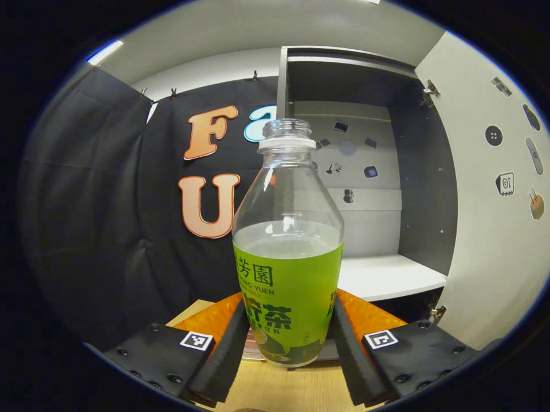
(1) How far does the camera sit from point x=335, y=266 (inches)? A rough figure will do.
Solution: 4
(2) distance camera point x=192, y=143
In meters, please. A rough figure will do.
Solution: 0.82
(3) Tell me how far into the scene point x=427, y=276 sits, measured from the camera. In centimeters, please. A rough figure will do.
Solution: 26
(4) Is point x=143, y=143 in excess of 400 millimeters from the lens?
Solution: yes
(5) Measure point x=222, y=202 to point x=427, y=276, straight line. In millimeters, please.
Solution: 756
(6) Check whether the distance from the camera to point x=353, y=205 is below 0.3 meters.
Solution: no
